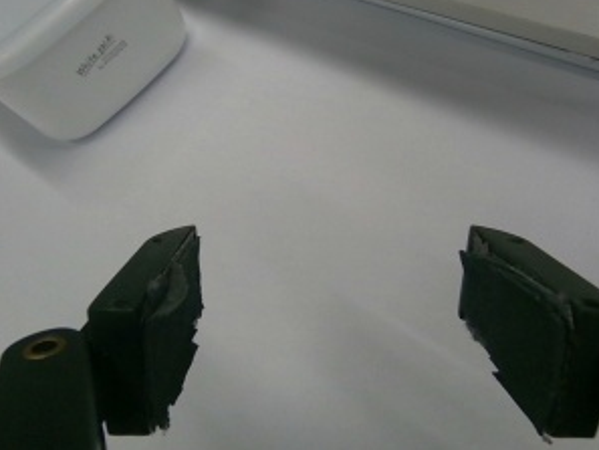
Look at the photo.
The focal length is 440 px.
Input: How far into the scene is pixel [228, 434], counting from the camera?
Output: 162 mm
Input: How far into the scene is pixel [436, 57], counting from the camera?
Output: 213 mm
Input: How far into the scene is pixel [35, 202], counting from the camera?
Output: 239 mm
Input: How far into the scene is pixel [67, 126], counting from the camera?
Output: 235 mm
